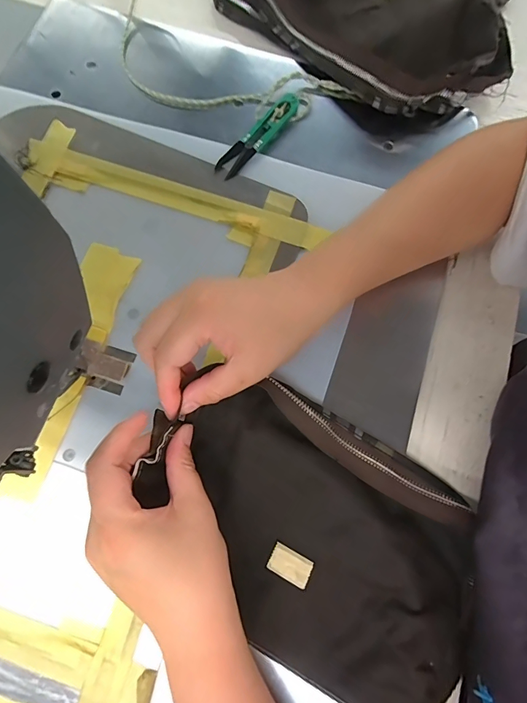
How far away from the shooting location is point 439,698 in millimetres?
237

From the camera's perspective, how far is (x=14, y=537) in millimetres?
257

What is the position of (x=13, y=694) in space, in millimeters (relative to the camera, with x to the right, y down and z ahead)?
(-155, 213, 235)

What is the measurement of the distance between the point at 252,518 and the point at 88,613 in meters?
0.12

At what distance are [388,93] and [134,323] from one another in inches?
11.95

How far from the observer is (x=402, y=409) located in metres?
0.49

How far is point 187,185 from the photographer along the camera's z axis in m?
0.34

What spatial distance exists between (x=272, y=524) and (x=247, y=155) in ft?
1.01

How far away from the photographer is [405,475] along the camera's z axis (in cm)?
28.2

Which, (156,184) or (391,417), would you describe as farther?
(391,417)

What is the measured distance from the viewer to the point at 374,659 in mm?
244

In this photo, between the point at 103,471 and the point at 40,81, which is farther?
the point at 40,81

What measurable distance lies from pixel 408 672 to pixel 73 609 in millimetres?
218

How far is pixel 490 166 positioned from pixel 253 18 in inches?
12.30

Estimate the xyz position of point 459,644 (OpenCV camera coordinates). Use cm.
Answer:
(12.5, 18.7, 24.8)

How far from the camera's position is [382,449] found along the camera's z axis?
0.931ft

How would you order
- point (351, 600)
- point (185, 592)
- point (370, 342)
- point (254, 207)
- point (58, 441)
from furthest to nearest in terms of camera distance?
1. point (370, 342)
2. point (254, 207)
3. point (58, 441)
4. point (351, 600)
5. point (185, 592)

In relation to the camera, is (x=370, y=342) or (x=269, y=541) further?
(x=370, y=342)

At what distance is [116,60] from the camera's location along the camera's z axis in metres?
0.38

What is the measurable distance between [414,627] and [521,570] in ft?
0.25

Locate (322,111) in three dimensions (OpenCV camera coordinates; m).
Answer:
(0.057, -0.233, 0.374)

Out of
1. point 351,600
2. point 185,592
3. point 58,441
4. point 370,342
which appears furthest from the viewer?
point 370,342

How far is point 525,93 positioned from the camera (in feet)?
1.31
